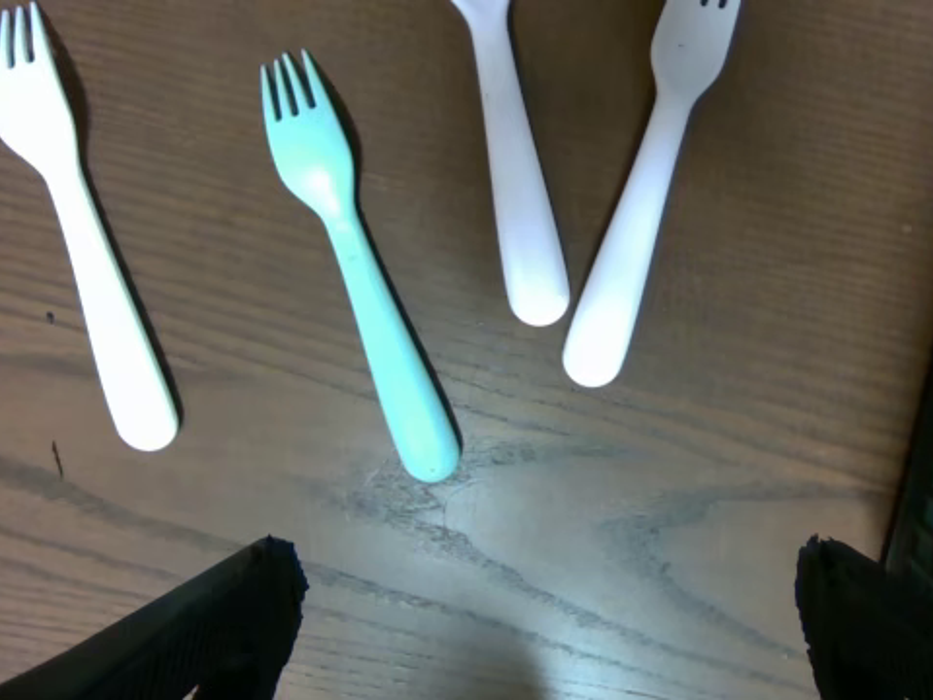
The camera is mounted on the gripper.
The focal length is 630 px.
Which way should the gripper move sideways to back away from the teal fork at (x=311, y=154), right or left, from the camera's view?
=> right
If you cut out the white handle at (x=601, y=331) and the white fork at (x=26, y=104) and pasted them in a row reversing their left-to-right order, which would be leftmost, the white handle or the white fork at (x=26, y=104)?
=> the white handle
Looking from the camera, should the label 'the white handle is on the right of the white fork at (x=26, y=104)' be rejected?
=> no
